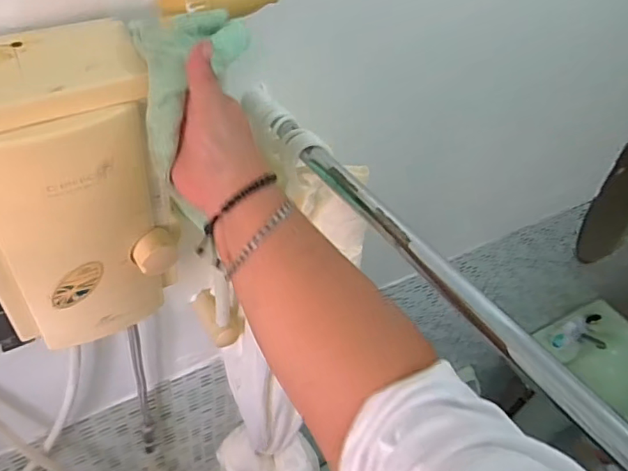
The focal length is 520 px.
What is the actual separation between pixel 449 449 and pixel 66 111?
0.321 m

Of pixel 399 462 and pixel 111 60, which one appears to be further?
pixel 111 60

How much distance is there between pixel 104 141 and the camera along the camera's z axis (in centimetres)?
37.7

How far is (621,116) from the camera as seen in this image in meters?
1.129

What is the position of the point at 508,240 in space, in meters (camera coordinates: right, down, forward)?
(0.445, 0.012, 1.264)

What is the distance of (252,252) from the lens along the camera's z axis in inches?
13.73

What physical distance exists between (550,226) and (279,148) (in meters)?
0.967

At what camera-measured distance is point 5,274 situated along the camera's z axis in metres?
0.420

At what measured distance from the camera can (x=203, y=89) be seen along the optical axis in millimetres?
348

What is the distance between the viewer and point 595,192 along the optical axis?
1.260 metres

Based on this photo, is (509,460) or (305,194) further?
(305,194)

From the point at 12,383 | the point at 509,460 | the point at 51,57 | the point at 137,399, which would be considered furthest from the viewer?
the point at 137,399

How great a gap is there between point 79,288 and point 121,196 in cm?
9.9

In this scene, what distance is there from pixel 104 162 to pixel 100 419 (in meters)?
0.538

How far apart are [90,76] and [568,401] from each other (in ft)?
1.227

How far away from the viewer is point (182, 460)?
102.9cm

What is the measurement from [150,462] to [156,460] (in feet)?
0.040

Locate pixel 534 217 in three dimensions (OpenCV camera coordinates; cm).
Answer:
(50.7, -4.0, 127.7)

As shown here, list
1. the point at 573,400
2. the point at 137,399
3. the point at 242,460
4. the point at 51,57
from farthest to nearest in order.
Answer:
the point at 242,460
the point at 137,399
the point at 51,57
the point at 573,400

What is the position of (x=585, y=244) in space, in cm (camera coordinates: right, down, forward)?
(107.8, 4.1, 221.3)

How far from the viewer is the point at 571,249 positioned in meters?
1.395

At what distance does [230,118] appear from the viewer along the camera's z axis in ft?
1.171

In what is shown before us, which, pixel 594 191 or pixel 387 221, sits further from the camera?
pixel 594 191
